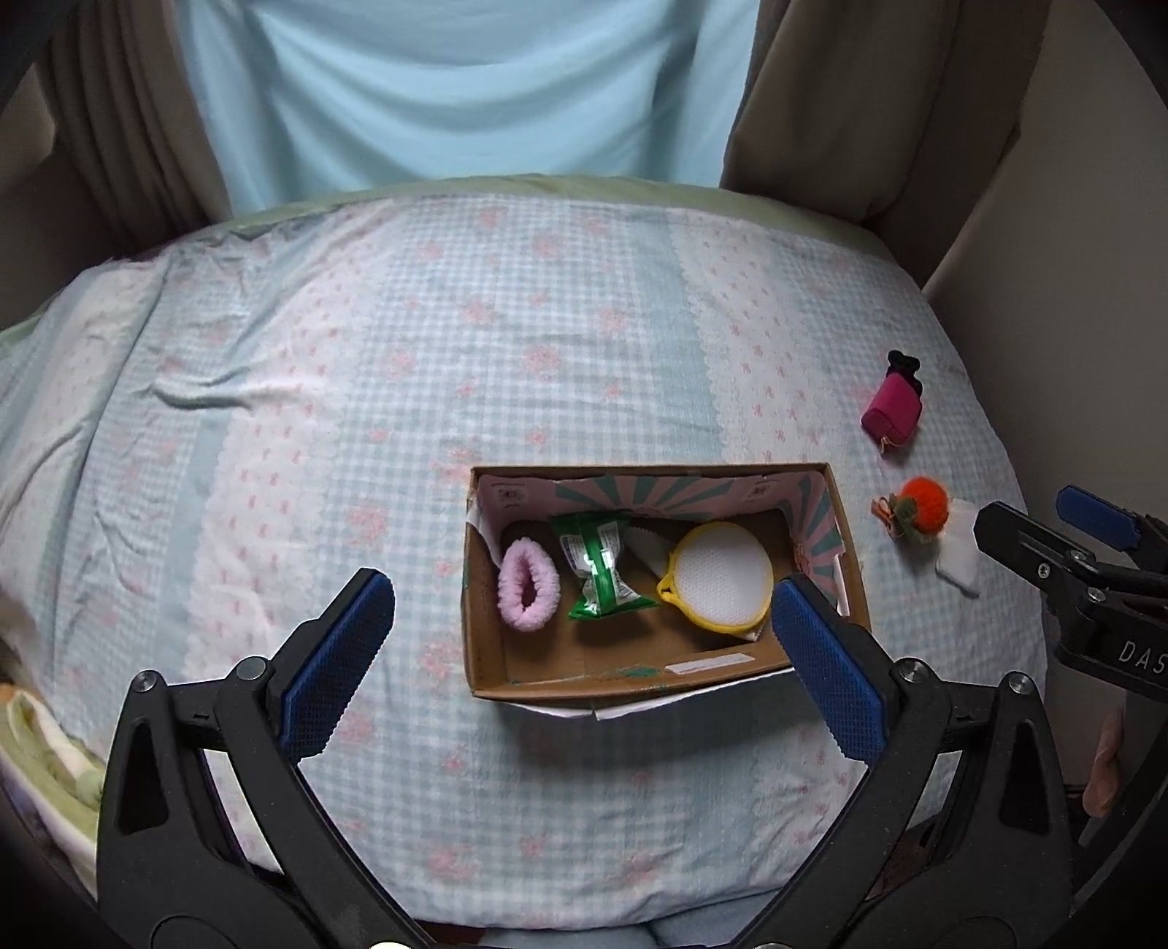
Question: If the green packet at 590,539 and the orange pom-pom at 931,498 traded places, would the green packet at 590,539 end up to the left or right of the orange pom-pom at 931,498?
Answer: Right

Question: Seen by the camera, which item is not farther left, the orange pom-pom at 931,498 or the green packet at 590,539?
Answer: The orange pom-pom

